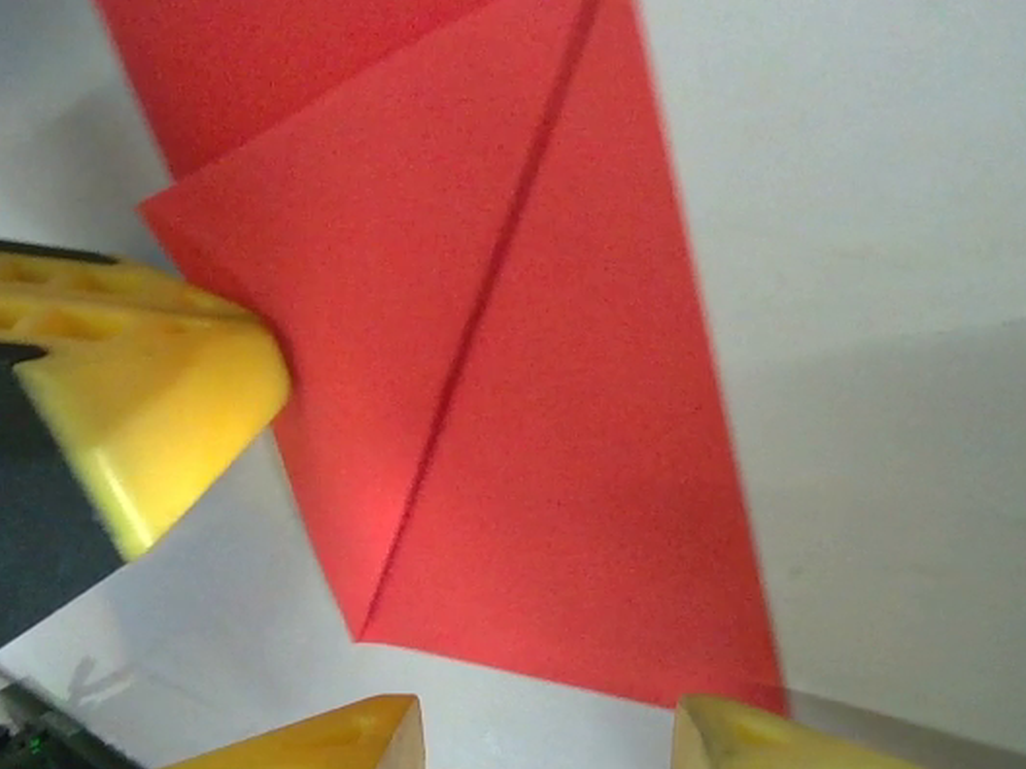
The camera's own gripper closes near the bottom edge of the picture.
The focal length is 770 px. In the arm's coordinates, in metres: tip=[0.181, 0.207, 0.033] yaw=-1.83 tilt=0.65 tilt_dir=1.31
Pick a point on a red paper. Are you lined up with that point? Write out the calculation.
Red paper: pixel (220, 66)
Going straight down, the gripper lands at: (649, 632)
Offset right in the picture ≈ -0.084 m
Offset up in the picture ≈ 0.075 m
Picture right, in the arm's axes = (cos(yaw), sin(yaw)) = (cos(-1.83), sin(-1.83)) = (-0.256, -0.967)
Picture up, in the arm's axes = (-sin(yaw), cos(yaw)) = (0.967, -0.256)
Move = offset right · picture right + offset up · picture up = -0.084 · (-0.256, -0.967) + 0.075 · (0.967, -0.256) = (0.094, 0.062) m
Target = tip + move = (0.181, 0.207) + (0.094, 0.062) = (0.275, 0.269) m
Length of the move = √(0.094² + 0.062²) = 0.113 m
Lined up (within 0.02 m)? 0.113 ≥ 0.02, so no
